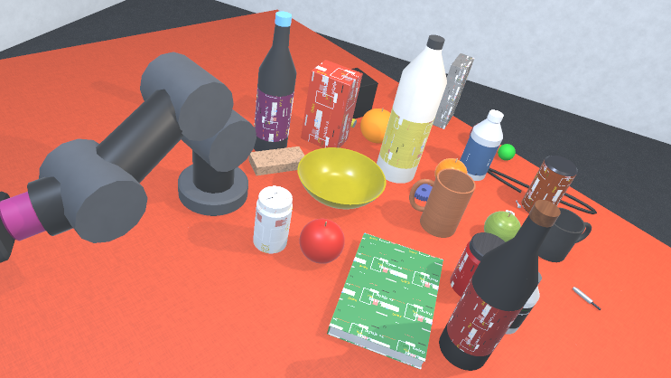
the spot at <358, 314> vs the bottle at <482, 146> nearer	The spot at <358, 314>.
depth of the box at <330, 104>	1072 millimeters.
depth reading for the jar at <273, 219>	814 millimeters.
